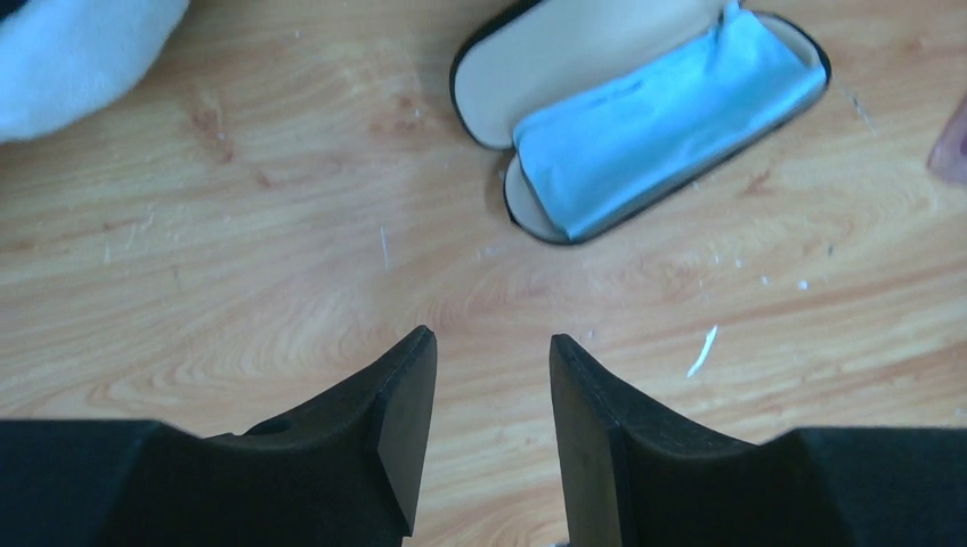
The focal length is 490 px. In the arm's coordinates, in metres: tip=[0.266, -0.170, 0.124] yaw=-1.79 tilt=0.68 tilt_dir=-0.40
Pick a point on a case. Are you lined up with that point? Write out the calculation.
Case: at (630, 90)
Where the gripper would land if lowered straight down: (461, 268)
Offset right in the image ≈ 0.079 m
Offset up in the image ≈ 0.091 m
Image right, in the arm's axes = (cos(yaw), sin(yaw)) = (cos(-1.79), sin(-1.79)) = (-0.217, -0.976)
Image up, in the arm's axes = (-sin(yaw), cos(yaw)) = (0.976, -0.217)
Move = offset right · image right + offset up · image up = 0.079 · (-0.217, -0.976) + 0.091 · (0.976, -0.217) = (0.072, -0.097) m
Target = tip + move = (0.266, -0.170) + (0.072, -0.097) = (0.338, -0.267) m
Distance to move = √(0.072² + (-0.097)²) = 0.121 m
Lined up (within 0.02 m)? 0.121 ≥ 0.02, so no
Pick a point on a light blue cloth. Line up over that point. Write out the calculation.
Light blue cloth: at (626, 136)
Where the gripper would land if lowered straight down: (461, 268)
Offset right in the image ≈ 0.079 m
Offset up in the image ≈ 0.070 m
Image right, in the arm's axes = (cos(yaw), sin(yaw)) = (cos(-1.79), sin(-1.79)) = (-0.217, -0.976)
Image up, in the arm's axes = (-sin(yaw), cos(yaw)) = (0.976, -0.217)
Move = offset right · image right + offset up · image up = 0.079 · (-0.217, -0.976) + 0.070 · (0.976, -0.217) = (0.051, -0.092) m
Target = tip + move = (0.266, -0.170) + (0.051, -0.092) = (0.317, -0.262) m
Distance to move = √(0.051² + (-0.092)²) = 0.105 m
Lined up to begin with (within 0.02 m)? 0.105 ≥ 0.02, so no
